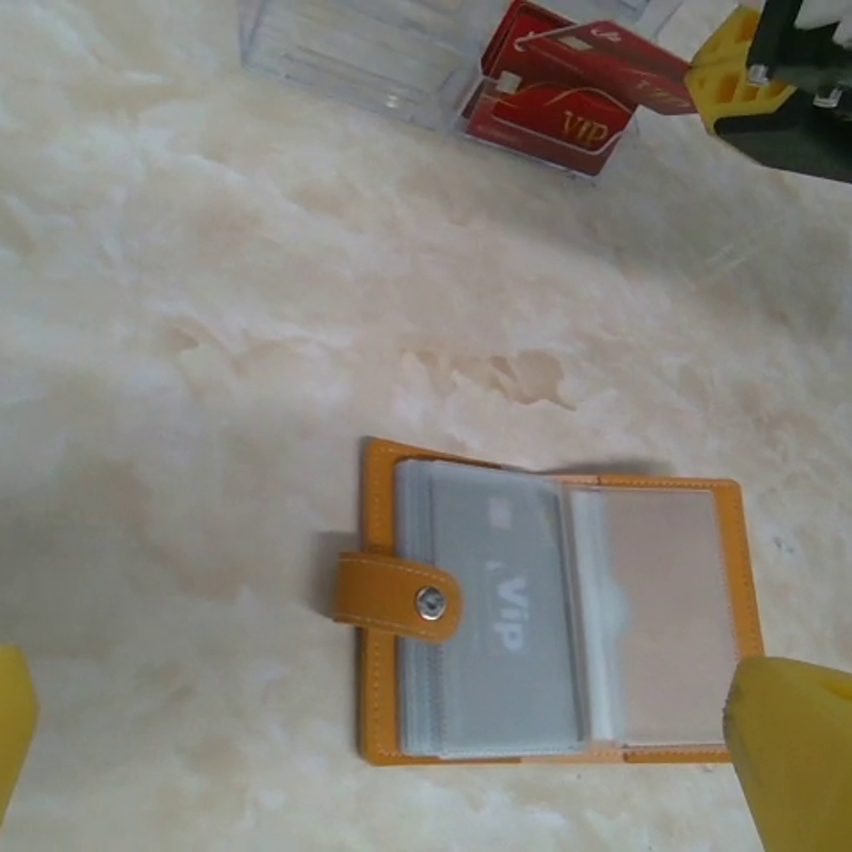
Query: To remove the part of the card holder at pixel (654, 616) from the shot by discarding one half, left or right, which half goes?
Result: right
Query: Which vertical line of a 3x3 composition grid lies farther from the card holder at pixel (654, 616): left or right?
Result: left
